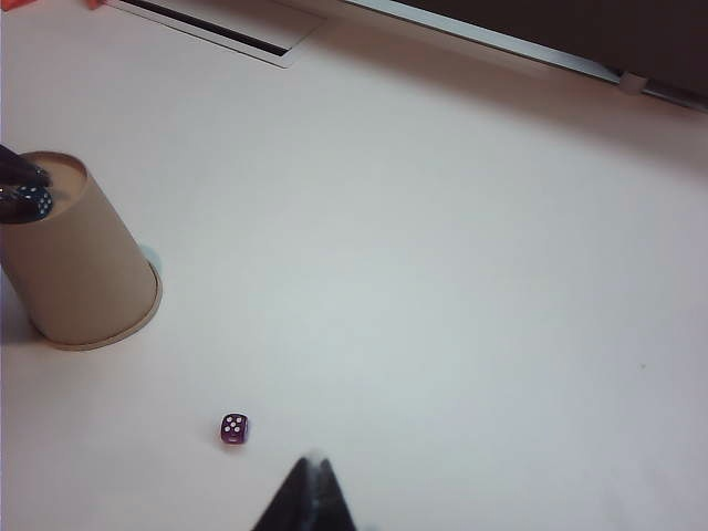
### Does aligning the hand with the dice at <235, 425> involve moving right? (Y/N)
N

### How far past the fingertips, in the pointing direction, is the dice at <235, 425>?
115 mm

